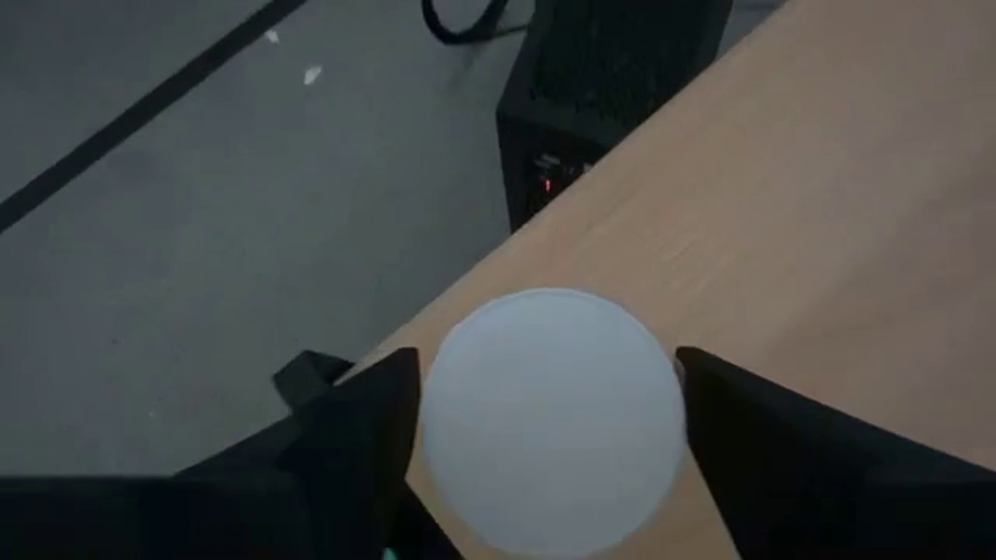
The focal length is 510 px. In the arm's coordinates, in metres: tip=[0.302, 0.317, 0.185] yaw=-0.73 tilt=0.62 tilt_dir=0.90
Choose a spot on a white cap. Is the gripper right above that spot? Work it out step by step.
White cap: pixel (553, 413)
Going straight down, the gripper lands at: (548, 372)
Error right in the image ≈ 0.000 m
Error up in the image ≈ -0.009 m
Image right, in the arm's axes = (cos(yaw), sin(yaw)) = (cos(-0.73), sin(-0.73)) = (0.745, -0.667)
Image up, in the arm's axes = (-sin(yaw), cos(yaw)) = (0.667, 0.745)
Move = error right × image right + error up × image up = 0.000 × (0.745, -0.667) + (-0.009) × (0.667, 0.745) = (-0.006, -0.007) m
New position = tip + move = (0.302, 0.317) + (-0.006, -0.007) = (0.296, 0.310) m
Length of the move = √((-0.006)² + (-0.007)²) = 0.009 m
Lined up (within 0.02 m)? 0.009 < 0.02, so yes
